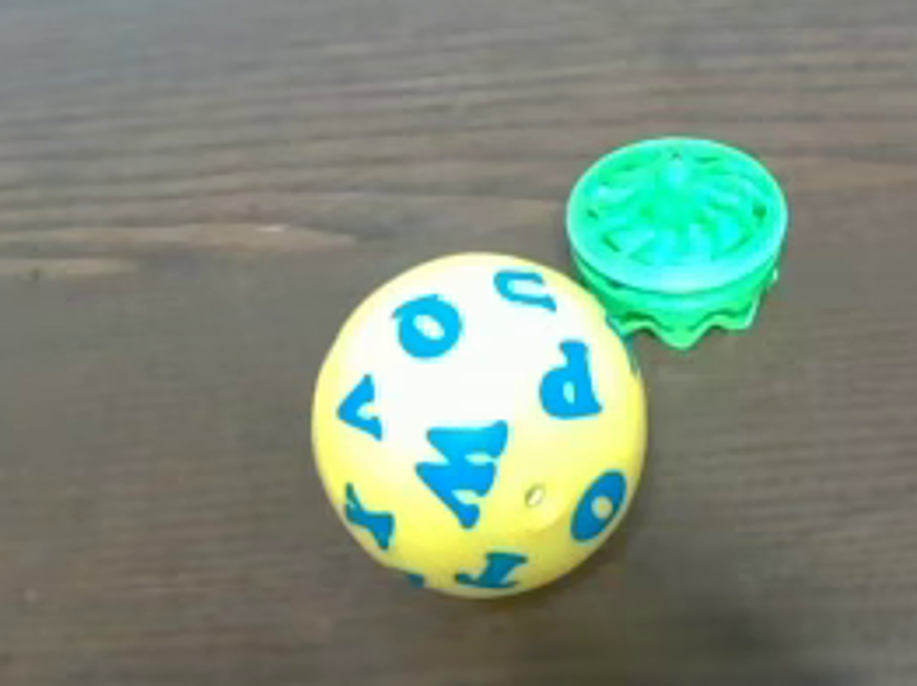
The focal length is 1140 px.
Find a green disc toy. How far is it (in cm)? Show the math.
Pixel: (673, 232)
Edges: (568, 243), (782, 243)
Size in pixels = 782 - 568 = 214 px
Real size ~ 4.9 cm
Depth = focal length * real size / size in pixels = 1140 * 4.9 / 214 = 26.1 cm
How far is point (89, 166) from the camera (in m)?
0.34
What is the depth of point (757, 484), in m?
0.25
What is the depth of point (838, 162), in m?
0.31
